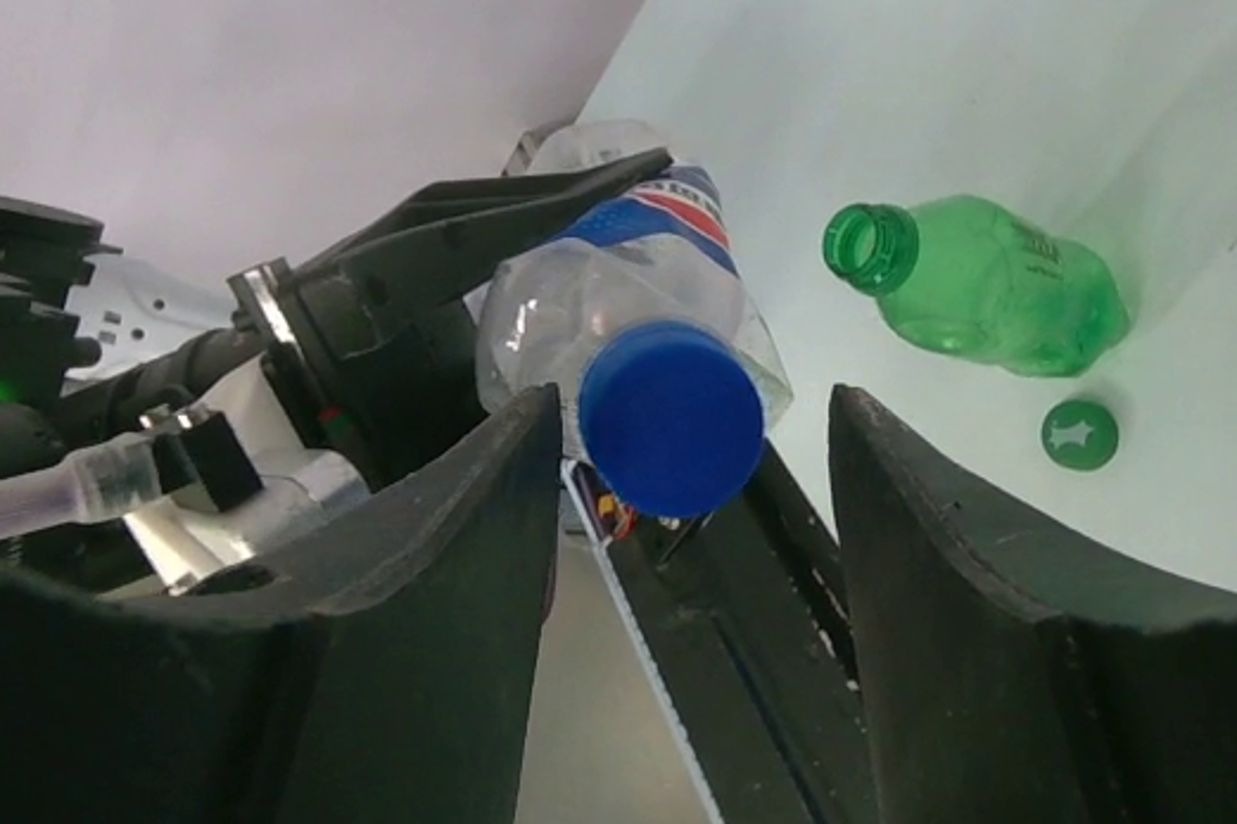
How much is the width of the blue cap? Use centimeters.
3

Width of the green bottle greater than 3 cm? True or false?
True

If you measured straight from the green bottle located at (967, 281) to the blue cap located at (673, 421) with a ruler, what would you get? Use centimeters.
21

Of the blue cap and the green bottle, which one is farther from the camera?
green bottle

